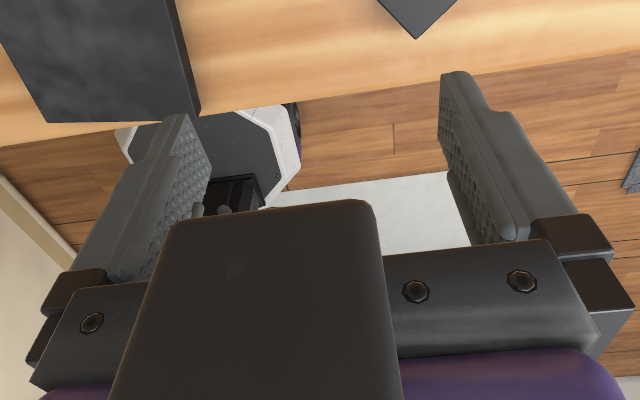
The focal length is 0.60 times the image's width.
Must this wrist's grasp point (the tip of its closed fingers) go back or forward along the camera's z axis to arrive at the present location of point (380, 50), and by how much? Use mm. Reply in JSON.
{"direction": "forward", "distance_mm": 209}

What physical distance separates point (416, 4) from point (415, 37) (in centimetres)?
2.6

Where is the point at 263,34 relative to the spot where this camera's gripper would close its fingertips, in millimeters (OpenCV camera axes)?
(-49, -119, 198)

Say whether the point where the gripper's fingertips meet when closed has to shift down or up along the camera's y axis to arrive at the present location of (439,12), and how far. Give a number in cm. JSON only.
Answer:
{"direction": "up", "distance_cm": 12.1}

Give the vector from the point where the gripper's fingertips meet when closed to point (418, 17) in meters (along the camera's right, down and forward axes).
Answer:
(0.081, -0.118, 0.162)

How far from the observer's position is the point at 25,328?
143.2cm

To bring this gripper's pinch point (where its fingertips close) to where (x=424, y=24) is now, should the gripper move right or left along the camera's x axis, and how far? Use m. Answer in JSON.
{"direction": "right", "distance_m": 0.087}

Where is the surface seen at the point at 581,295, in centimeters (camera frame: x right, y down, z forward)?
(4.9, 1.8, 7.4)

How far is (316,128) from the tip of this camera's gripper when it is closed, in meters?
1.178

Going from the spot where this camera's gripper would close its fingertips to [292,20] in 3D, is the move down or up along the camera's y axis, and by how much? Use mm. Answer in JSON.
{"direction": "up", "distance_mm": 128}

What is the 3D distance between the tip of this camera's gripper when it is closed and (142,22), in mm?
250

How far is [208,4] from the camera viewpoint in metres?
0.336

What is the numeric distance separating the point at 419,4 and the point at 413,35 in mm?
24

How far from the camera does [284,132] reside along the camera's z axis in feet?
3.515

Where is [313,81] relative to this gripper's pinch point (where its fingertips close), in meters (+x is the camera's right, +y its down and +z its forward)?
(-0.005, -0.086, 0.230)

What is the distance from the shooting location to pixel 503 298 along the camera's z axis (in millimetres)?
65

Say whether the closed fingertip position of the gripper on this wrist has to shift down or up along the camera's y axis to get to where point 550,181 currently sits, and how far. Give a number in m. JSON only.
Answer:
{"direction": "down", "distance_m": 0.025}

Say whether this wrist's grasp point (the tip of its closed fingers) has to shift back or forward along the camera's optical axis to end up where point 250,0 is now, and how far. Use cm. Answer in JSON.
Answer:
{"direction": "forward", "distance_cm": 17.8}

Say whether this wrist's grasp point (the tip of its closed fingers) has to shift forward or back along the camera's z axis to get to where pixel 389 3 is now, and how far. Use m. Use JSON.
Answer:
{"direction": "forward", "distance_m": 0.155}

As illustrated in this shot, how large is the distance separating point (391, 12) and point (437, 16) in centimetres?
3.8
